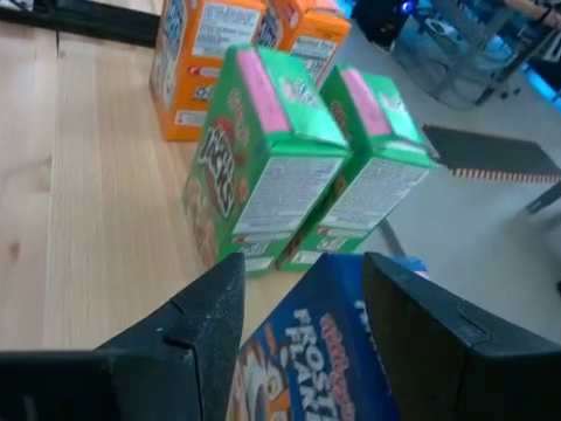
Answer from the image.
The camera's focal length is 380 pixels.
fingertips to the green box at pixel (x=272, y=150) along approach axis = 55 mm
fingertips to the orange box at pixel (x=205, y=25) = left by 55 mm, up by 79 mm, forward by 156 mm
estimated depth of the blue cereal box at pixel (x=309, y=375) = 128 mm
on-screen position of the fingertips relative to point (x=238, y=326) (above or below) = above
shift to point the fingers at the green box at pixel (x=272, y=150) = left by 13 mm, up by 24 mm
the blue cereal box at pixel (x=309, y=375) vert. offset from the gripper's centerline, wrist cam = down by 42 mm
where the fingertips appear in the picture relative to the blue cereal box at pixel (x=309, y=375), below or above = above
